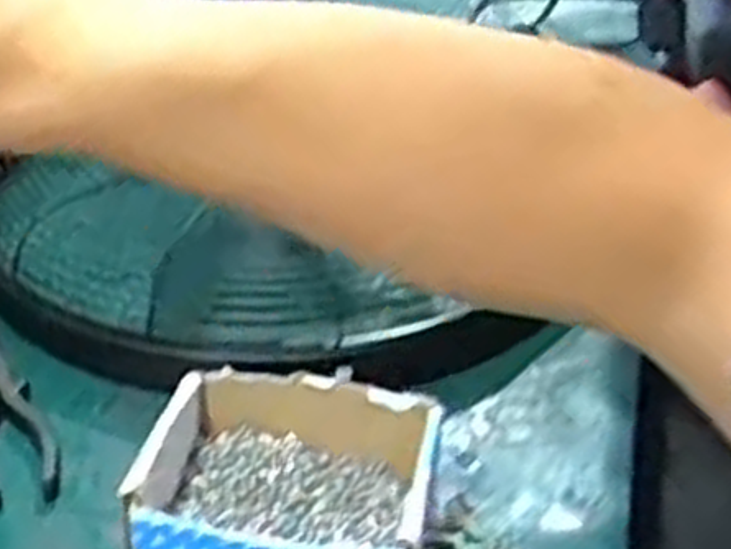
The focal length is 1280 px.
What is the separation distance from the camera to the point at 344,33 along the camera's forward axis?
369 millimetres

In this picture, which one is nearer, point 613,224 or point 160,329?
point 613,224

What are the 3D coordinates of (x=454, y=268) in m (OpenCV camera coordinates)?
(0.028, -0.002, 0.406)

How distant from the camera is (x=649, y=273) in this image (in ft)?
1.29

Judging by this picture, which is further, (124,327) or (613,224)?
(124,327)

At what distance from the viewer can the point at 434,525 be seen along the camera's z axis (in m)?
0.65

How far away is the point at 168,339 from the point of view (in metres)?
0.75

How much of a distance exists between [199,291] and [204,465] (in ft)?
0.45

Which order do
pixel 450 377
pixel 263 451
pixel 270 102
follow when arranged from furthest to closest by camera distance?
pixel 450 377
pixel 263 451
pixel 270 102

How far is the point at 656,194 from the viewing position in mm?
382

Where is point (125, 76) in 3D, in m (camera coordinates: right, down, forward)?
(-0.069, -0.057, 0.361)

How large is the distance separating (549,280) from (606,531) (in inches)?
11.18

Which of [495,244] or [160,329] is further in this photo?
[160,329]

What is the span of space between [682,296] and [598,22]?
0.89 metres

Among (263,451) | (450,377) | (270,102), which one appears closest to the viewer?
(270,102)

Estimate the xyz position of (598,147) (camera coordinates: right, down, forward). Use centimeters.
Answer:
(6.8, -3.7, 37.8)

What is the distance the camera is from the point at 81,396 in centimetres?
73.2

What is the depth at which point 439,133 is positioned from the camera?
0.38m

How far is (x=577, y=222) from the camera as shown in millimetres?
390

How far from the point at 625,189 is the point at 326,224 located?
0.09 metres

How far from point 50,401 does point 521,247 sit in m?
0.41

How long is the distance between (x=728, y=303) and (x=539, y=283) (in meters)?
0.06

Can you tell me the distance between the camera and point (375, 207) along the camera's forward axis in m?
0.39
